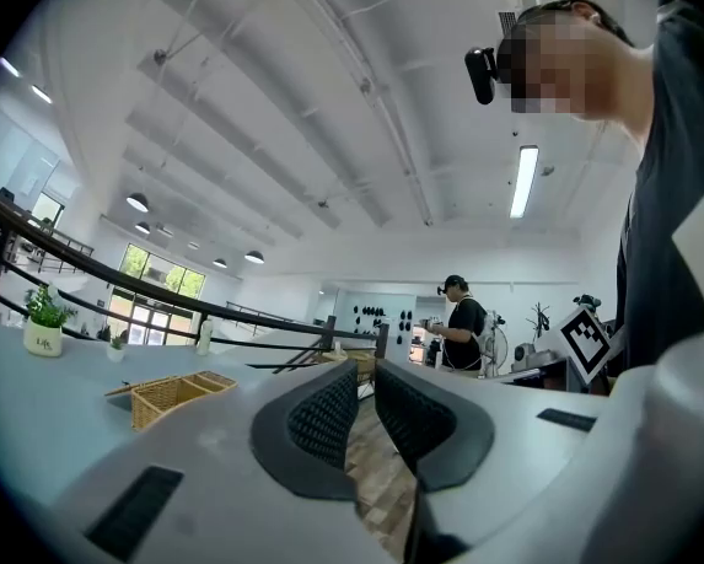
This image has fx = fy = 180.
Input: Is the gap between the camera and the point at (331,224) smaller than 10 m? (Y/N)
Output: Y.
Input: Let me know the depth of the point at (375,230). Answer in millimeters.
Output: 4402
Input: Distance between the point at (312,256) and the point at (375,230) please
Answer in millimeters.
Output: 1963
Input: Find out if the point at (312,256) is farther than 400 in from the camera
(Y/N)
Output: N.
